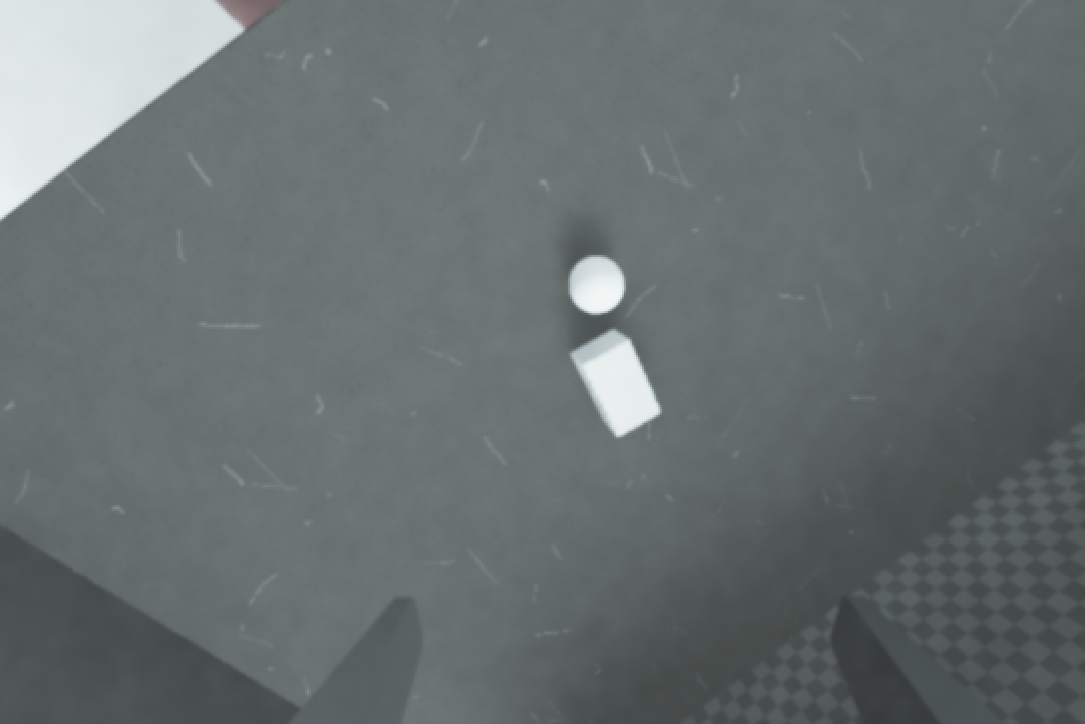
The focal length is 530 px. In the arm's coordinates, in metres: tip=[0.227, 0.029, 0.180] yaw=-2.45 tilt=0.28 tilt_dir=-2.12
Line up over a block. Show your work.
Block: at (616, 382)
Going straight down, the gripper lands at: (496, 351)
Error right in the picture ≈ 0.077 m
Error up in the picture ≈ -0.020 m
Picture right, in the arm's axes = (cos(yaw), sin(yaw)) = (cos(-2.45), sin(-2.45)) = (-0.770, -0.638)
Picture up, in the arm's axes = (-sin(yaw), cos(yaw)) = (0.638, -0.770)
Move = error right × picture right + error up × picture up = 0.077 × (-0.770, -0.638) + (-0.020) × (0.638, -0.770) = (-0.072, -0.034) m
Target = tip + move = (0.227, 0.029) + (-0.072, -0.034) = (0.155, -0.005) m
Distance to move = √((-0.072)² + (-0.034)²) = 0.080 m
Lined up before the move (within 0.02 m)? 0.080 ≥ 0.02, so no
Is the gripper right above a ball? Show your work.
Ball: at (596, 283)
Going straight down, the gripper lands at: (496, 351)
Error right in the picture ≈ 0.063 m
Error up in the picture ≈ 0.048 m
Picture right, in the arm's axes = (cos(yaw), sin(yaw)) = (cos(-2.45), sin(-2.45)) = (-0.770, -0.638)
Picture up, in the arm's axes = (-sin(yaw), cos(yaw)) = (0.638, -0.770)
Move = error right × picture right + error up × picture up = 0.063 × (-0.770, -0.638) + 0.048 × (0.638, -0.770) = (-0.018, -0.077) m
Target = tip + move = (0.227, 0.029) + (-0.018, -0.077) = (0.209, -0.048) m
Distance to move = √((-0.018)² + (-0.077)²) = 0.079 m
Lined up (within 0.02 m)? 0.079 ≥ 0.02, so no
